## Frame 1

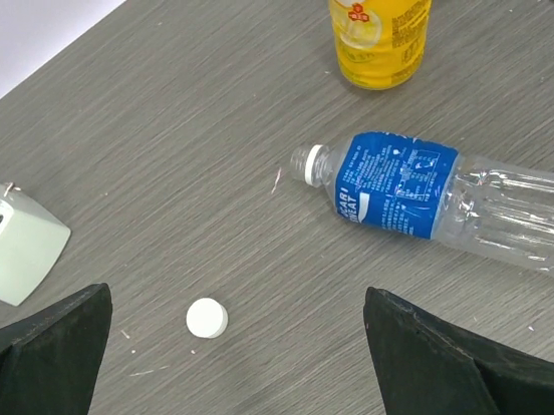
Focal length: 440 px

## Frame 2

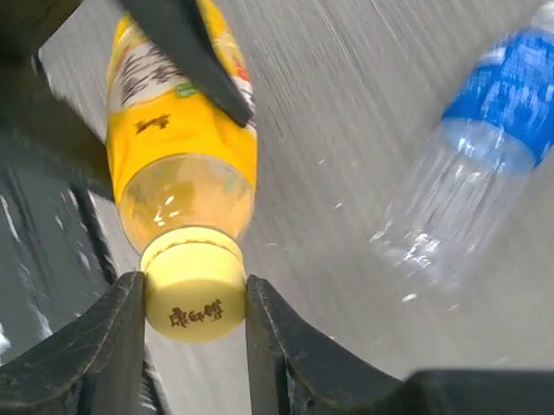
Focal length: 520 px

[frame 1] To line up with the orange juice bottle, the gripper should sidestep right.
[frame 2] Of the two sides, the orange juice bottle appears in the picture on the left.
